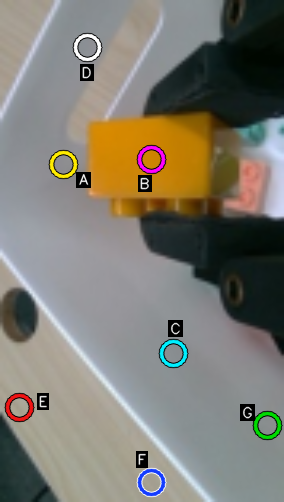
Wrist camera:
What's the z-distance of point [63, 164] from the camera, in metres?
0.210 m.

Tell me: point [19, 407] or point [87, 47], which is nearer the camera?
Point [87, 47].

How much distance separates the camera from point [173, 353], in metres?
0.176 m.

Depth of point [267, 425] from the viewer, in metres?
0.166 m.

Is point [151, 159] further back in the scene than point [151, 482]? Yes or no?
No.

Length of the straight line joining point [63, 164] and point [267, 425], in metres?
0.157 m.

